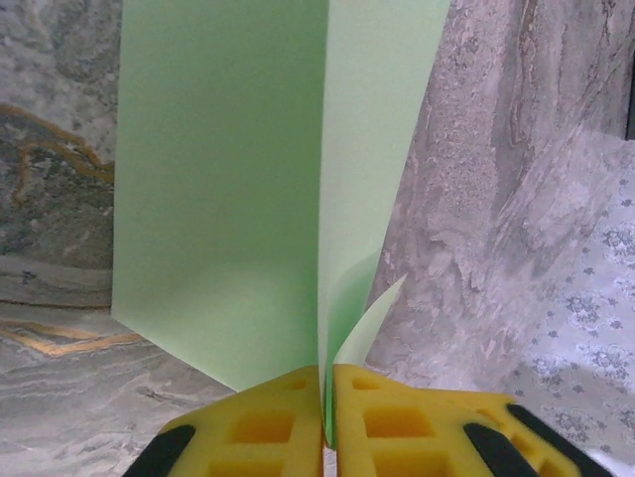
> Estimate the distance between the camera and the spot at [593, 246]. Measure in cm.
59.5
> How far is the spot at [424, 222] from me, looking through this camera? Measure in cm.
17.9
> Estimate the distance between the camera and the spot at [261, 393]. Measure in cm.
7.4
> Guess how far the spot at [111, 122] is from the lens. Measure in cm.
7.3
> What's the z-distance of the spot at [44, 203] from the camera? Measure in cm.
7.1
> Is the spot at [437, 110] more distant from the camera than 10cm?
yes
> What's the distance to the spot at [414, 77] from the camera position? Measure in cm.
12.6
